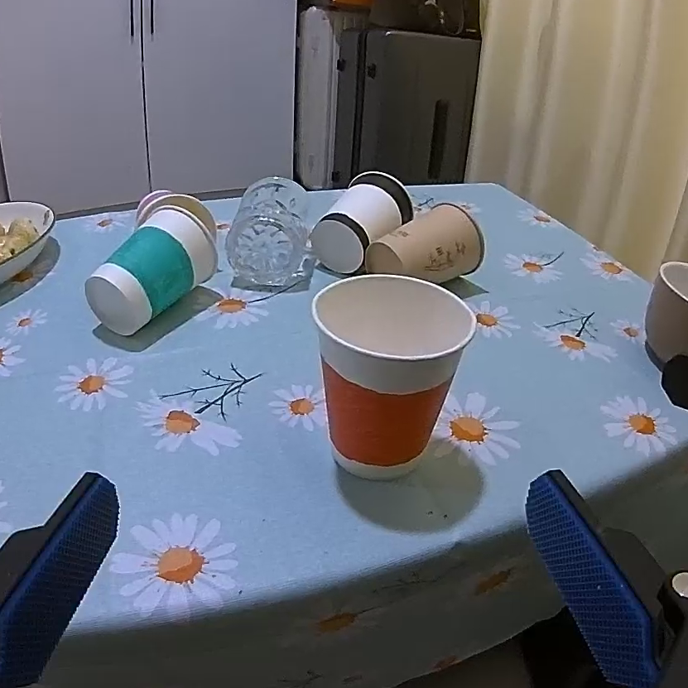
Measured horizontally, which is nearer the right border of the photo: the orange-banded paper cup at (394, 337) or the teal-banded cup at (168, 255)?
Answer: the orange-banded paper cup
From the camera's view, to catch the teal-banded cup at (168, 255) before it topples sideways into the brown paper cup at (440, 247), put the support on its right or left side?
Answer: right
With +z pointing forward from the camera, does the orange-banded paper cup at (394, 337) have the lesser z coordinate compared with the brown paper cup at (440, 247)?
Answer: yes
